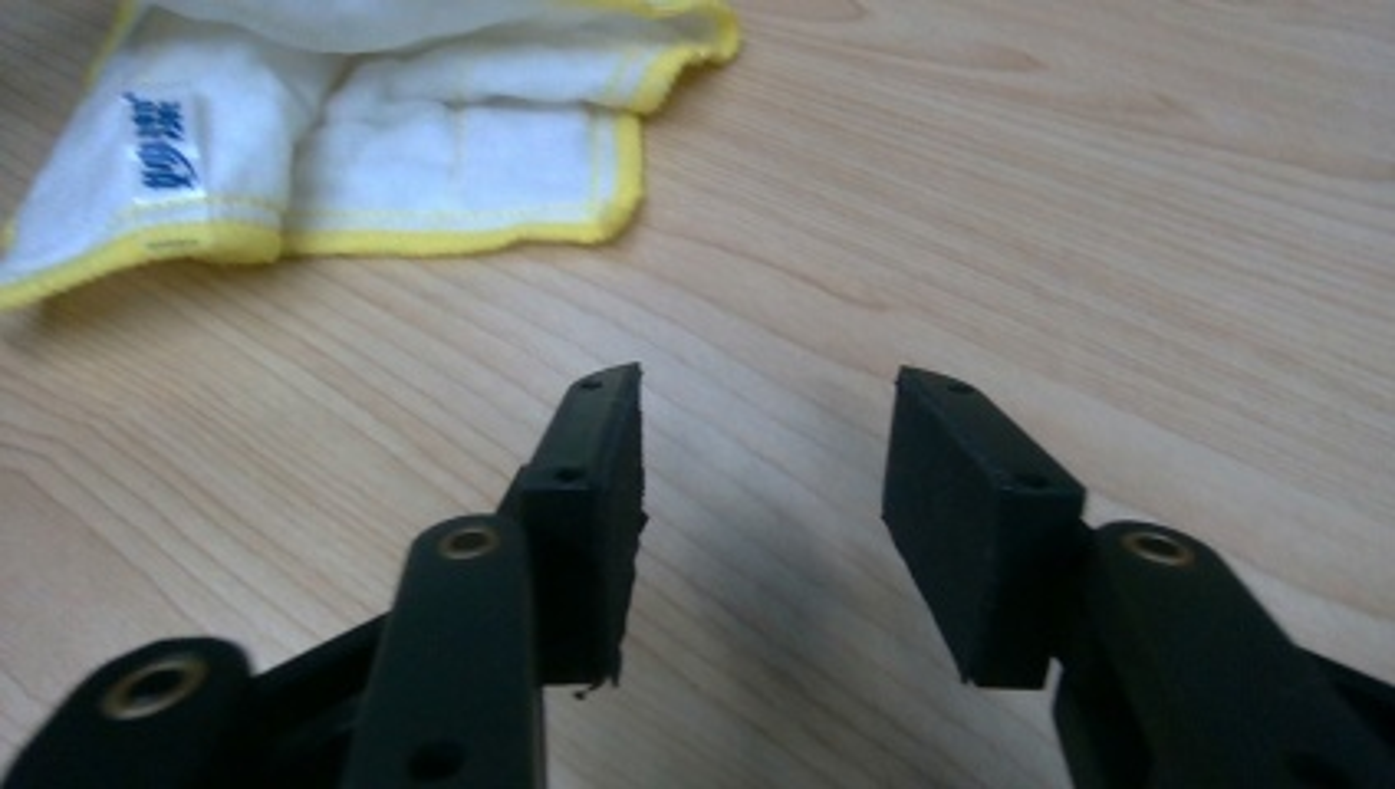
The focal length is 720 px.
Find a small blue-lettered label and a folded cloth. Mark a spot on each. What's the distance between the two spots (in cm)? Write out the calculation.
Small blue-lettered label: pixel (162, 143), depth ≈ 14.4 cm
Folded cloth: pixel (376, 149), depth ≈ 17.8 cm
Difference in the image plane ≈ 3.0 cm
Depth difference = 17.8 - 14.4 = 3.4 cm
Straight-line distance = √(difference in the image plane² + depth difference²) = √(3.0² + 3.4²) = 4.5 cm
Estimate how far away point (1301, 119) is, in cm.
17.2
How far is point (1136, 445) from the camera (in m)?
0.131
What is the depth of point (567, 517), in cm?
7.2
